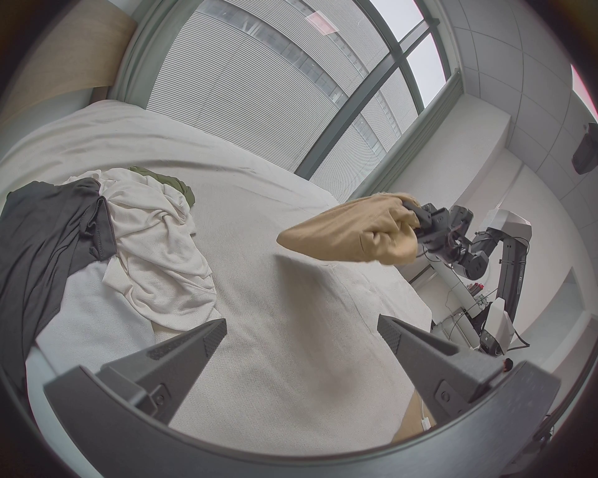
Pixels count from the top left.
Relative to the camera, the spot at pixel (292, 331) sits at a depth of 10 inches.
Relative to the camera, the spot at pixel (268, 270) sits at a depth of 13 inches.
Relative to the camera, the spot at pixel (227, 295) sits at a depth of 9 inches.
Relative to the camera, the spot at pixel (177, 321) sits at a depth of 6 inches.
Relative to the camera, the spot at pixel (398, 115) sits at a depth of 51 inches.
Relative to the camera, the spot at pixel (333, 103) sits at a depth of 44 inches.
